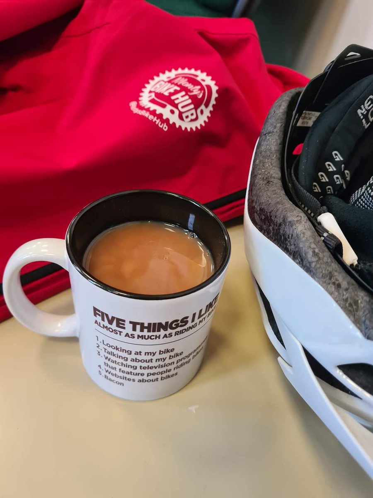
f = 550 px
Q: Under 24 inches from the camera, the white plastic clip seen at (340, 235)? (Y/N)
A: Y.
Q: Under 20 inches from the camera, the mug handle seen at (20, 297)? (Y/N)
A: Y.
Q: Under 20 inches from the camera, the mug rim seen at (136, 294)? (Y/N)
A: Y.
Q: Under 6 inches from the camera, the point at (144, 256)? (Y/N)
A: N.
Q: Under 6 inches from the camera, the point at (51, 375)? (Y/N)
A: N.
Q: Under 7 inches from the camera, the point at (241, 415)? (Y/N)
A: N.
